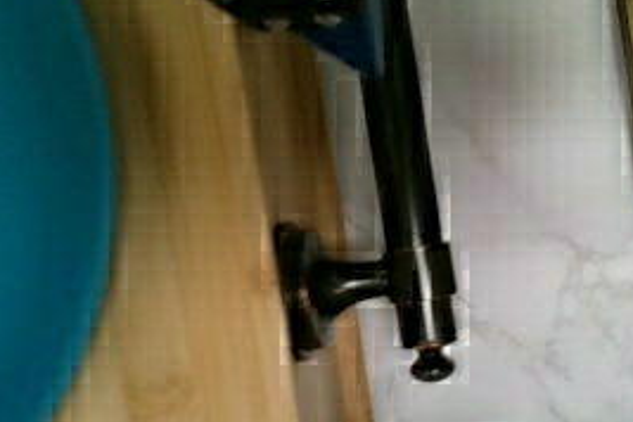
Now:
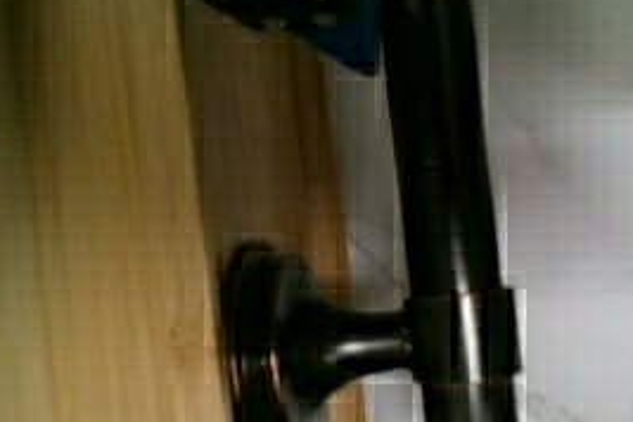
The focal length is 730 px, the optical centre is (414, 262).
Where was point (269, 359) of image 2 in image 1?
[300, 293]
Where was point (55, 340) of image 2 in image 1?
[184, 278]
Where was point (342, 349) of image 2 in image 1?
[344, 285]
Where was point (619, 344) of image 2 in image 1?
[540, 283]
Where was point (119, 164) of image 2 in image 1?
[216, 178]
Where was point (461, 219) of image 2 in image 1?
[414, 200]
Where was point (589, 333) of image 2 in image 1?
[518, 275]
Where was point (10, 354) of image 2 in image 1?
[158, 288]
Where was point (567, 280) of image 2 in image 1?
[501, 239]
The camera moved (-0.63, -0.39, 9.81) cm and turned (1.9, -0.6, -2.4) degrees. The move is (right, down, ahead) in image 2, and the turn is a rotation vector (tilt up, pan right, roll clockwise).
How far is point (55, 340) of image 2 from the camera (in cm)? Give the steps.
Same point in image 1: (184, 278)
Lens distortion: small
With the camera's turn undone = (184, 278) rotated by (-1.9, 0.6, 2.4) degrees = (191, 293)
Disparity in x = 191 − 55 = 136 px
Pixels from centre = 191 − 414 = -223 px
Depth = (focal length × move right − pixels from centre × move ahead) / disparity = (730 × (-0.63) − (-223) × 9.81) / 136 = (-459.9 − (-2187.63)) / 136 = 1727.73 / 136 = 12.7 cm
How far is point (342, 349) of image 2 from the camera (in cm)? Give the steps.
Same point in image 1: (344, 285)
Lens distortion: small
With the camera's turn undone = (344, 285) rotated by (-1.9, 0.6, 2.4) degrees = (350, 306)
Disparity in y = 306 − 349 = -43 px
Pixels from centre = 306 − 262 = 44 px
Depth = (focal length × move down − pixels from centre × move ahead) / disparity = (730 × (-0.39) − 44 × 9.81) / (-43) = (-284.7 − 431.64) / (-43) = -716.34 / (-43) = 16.7 cm
